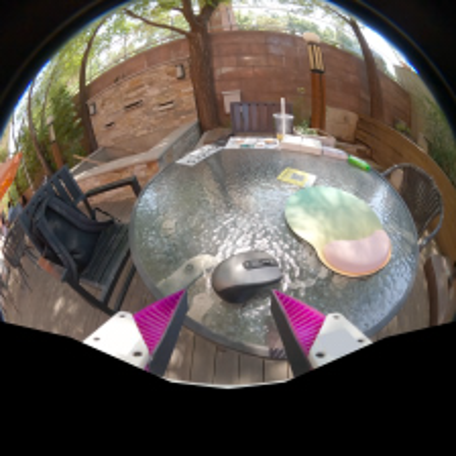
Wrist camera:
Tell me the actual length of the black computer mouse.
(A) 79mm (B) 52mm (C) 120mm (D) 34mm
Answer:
(A) 79mm
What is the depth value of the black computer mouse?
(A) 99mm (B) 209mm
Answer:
(B) 209mm
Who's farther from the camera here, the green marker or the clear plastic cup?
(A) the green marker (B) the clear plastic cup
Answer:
(B) the clear plastic cup
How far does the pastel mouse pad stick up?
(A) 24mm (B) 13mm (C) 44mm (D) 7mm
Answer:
(A) 24mm
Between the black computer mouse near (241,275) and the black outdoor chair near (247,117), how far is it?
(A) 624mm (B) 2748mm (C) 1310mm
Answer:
(C) 1310mm
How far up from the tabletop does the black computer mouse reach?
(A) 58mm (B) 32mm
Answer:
(B) 32mm
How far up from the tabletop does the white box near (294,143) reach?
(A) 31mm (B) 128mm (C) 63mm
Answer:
(A) 31mm
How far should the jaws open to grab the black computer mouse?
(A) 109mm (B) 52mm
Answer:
(B) 52mm
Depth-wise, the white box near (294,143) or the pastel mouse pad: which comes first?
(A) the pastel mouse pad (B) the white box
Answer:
(A) the pastel mouse pad
